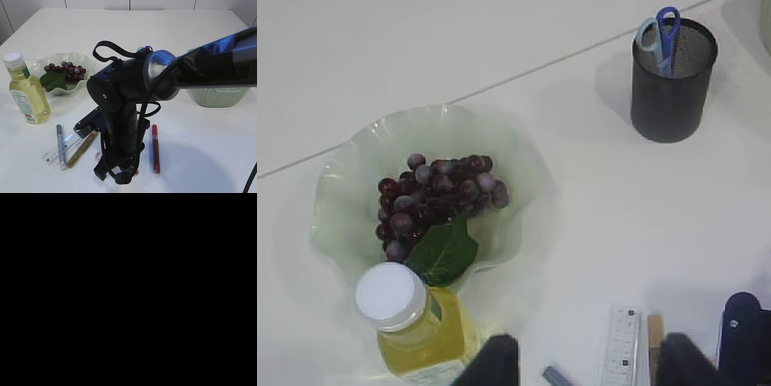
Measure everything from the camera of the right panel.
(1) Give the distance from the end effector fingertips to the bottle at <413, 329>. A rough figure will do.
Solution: Around 11 inches
